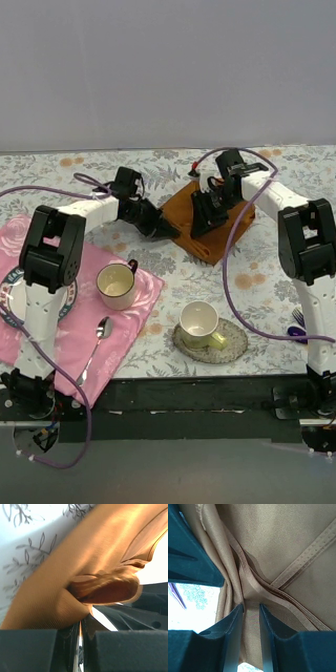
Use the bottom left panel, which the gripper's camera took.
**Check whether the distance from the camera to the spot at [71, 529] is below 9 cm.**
Yes

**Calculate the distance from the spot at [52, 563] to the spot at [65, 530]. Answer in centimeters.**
roughly 1.7 cm

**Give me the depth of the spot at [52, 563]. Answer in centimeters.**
Depth: 6.7 cm.

